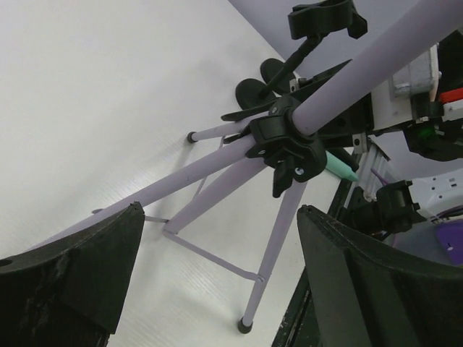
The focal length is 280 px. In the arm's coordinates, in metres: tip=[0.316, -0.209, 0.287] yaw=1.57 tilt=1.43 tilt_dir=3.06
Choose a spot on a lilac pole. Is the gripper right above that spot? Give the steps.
Lilac pole: at (432, 18)
Where the gripper would land: (123, 287)
Gap right in the picture ~ 0.063 m
Gap up in the picture ~ 0.077 m
Picture right, in the arm's axes = (cos(yaw), sin(yaw)) = (cos(1.57), sin(1.57)) = (0.001, 1.000)
Picture up, in the arm's axes = (-sin(yaw), cos(yaw)) = (-1.000, 0.001)
Move = gap right * picture right + gap up * picture up = 0.063 * (0.001, 1.000) + 0.077 * (-1.000, 0.001) = (-0.077, 0.063) m
Goal = tip + move = (0.316, -0.209) + (-0.077, 0.063) = (0.239, -0.146) m
Distance to move = sqrt((-0.077)**2 + 0.063**2) = 0.099 m
Lined up (within 0.02 m)? 0.099 >= 0.02, so no
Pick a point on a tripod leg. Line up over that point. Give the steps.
Tripod leg: at (244, 322)
Where the gripper would land: (123, 287)
Gap right in the picture ~ 0.167 m
Gap up in the picture ~ -0.035 m
Picture right, in the arm's axes = (cos(yaw), sin(yaw)) = (cos(1.57), sin(1.57)) = (0.001, 1.000)
Picture up, in the arm's axes = (-sin(yaw), cos(yaw)) = (-1.000, 0.001)
Move = gap right * picture right + gap up * picture up = 0.167 * (0.001, 1.000) + (-0.035) * (-1.000, 0.001) = (0.035, 0.167) m
Goal = tip + move = (0.316, -0.209) + (0.035, 0.167) = (0.351, -0.042) m
Distance to move = sqrt(0.035**2 + 0.167**2) = 0.171 m
Already lined up (within 0.02 m)? 0.171 >= 0.02, so no
